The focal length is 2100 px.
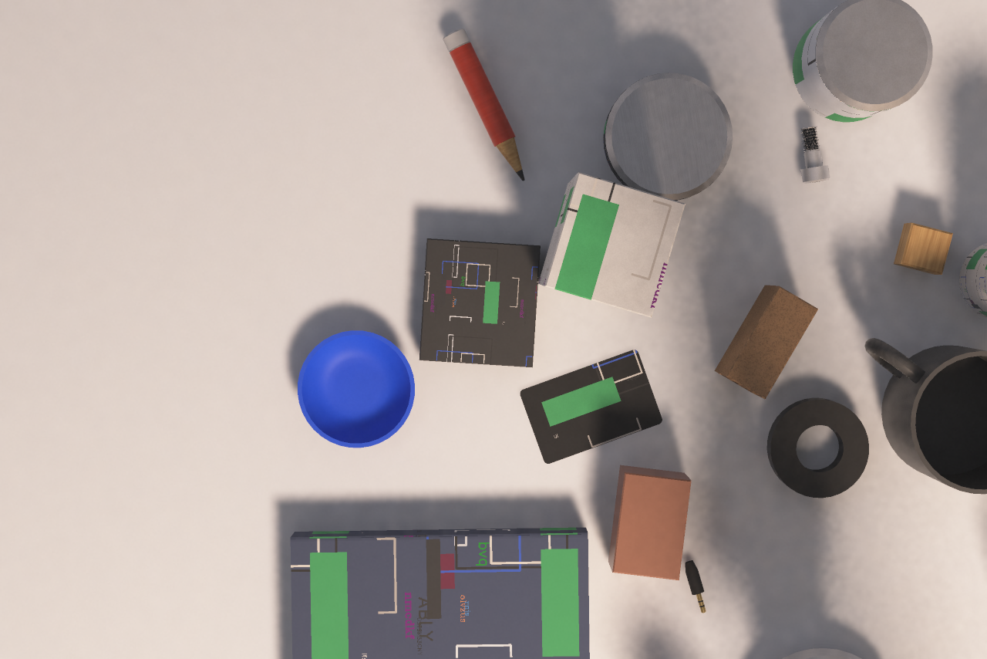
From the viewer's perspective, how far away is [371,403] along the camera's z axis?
4.692 feet

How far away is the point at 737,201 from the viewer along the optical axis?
1430 mm

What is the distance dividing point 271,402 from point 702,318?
0.985ft

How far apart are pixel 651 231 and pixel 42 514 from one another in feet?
1.582

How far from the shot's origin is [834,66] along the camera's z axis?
1.318 m

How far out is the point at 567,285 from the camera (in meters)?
1.248

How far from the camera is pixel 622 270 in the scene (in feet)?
4.094

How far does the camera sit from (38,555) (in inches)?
56.59

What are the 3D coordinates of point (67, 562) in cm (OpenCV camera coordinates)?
(-29.2, 15.9, 143.8)

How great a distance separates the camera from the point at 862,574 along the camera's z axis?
4.717ft

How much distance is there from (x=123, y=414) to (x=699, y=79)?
17.92 inches

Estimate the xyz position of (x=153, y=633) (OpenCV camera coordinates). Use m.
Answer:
(-0.233, 0.208, 1.439)

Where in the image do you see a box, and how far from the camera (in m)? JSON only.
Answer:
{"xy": [611, 244], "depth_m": 1.247}

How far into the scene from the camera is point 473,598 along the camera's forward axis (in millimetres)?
1408

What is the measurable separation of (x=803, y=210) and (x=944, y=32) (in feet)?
0.506
